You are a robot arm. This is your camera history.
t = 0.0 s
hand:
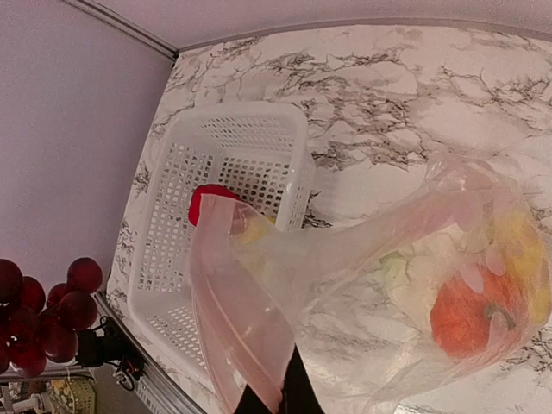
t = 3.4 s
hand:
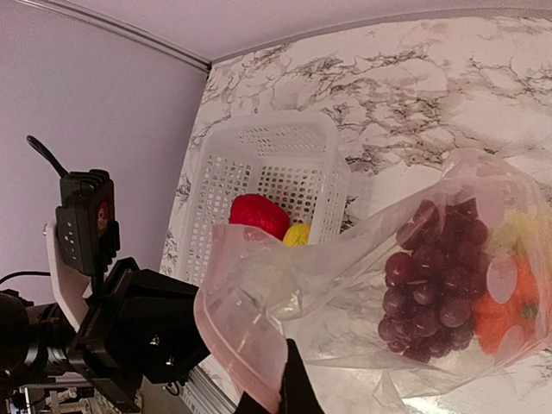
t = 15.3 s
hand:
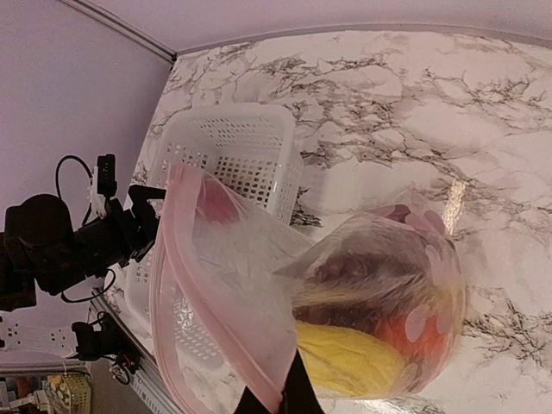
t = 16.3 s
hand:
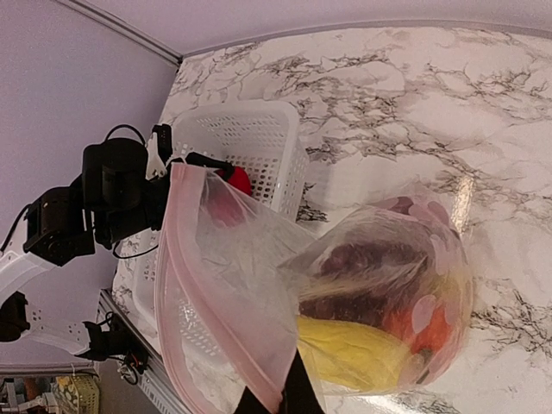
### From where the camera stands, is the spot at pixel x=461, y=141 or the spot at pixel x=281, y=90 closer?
spot at pixel x=461, y=141

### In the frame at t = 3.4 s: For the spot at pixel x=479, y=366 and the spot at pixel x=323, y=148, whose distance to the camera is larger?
spot at pixel x=323, y=148

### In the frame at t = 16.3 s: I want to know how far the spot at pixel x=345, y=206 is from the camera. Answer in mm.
383

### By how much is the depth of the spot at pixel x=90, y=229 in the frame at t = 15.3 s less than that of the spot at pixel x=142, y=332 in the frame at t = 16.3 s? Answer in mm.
314

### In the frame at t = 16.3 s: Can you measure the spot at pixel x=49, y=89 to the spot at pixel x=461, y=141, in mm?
849

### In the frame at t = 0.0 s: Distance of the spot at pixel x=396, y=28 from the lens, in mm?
359

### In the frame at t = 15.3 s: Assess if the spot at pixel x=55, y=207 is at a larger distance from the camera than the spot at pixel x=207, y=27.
nope

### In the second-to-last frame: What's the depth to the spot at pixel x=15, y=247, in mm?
205

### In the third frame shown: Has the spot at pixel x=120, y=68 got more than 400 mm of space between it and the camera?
yep

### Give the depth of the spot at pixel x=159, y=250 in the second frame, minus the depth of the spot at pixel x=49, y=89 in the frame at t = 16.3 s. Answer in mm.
273

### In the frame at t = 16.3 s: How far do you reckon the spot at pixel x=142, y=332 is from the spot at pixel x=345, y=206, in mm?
546

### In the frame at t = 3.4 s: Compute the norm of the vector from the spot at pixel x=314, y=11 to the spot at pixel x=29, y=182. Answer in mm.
730

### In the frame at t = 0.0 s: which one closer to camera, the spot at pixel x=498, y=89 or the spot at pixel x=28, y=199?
spot at pixel x=498, y=89

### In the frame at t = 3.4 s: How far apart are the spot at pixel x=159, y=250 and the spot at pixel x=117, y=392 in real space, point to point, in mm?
738

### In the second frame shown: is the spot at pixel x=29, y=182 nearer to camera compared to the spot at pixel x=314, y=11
nope

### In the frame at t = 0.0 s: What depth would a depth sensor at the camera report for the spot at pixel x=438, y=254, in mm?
271

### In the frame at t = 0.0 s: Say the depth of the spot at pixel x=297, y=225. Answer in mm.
376

